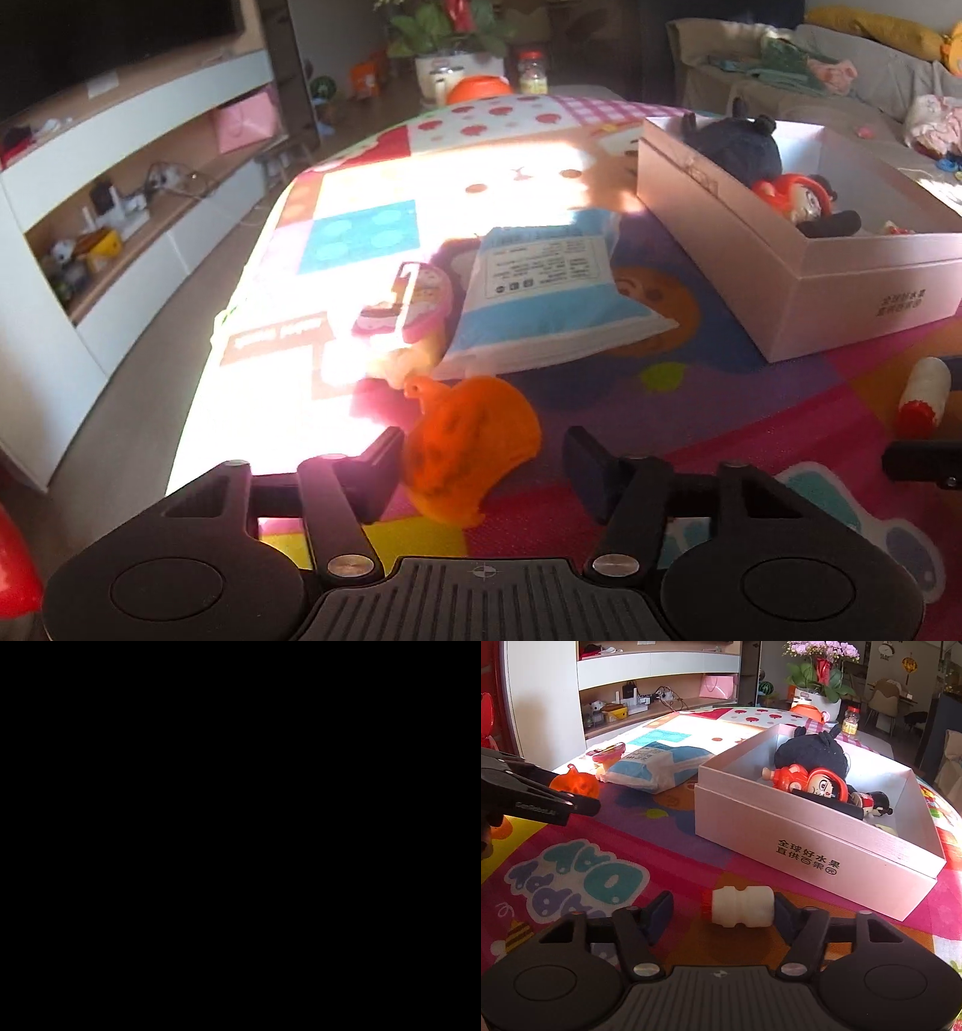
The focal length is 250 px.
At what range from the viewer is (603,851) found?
0.664 feet

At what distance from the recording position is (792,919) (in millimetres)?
96

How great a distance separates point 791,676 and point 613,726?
1.156m

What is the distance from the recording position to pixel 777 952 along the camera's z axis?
14.1cm

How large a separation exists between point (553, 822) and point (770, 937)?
17.3 centimetres

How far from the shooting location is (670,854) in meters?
0.204

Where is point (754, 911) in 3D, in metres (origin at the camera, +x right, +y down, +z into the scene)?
(0.019, 0.042, 0.135)

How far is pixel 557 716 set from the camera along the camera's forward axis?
108.9cm

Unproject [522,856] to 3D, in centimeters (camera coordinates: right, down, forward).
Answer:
(-19.4, 2.0, 18.5)

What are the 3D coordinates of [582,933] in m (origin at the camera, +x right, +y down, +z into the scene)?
(-0.046, 0.032, 0.068)

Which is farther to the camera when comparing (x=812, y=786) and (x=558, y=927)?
(x=812, y=786)

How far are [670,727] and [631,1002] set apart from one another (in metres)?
0.529

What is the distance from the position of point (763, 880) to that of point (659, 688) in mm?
2223

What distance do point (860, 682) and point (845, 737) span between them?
5.267 meters

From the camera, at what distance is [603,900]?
0.534ft

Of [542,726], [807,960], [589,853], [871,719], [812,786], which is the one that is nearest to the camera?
[807,960]

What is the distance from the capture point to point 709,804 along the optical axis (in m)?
0.196

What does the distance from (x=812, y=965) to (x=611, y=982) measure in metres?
0.052

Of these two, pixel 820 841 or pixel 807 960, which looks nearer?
pixel 807 960

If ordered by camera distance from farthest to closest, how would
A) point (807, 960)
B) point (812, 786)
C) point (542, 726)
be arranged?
point (542, 726) → point (812, 786) → point (807, 960)

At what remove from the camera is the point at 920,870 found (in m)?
0.128

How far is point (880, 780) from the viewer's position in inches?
10.84
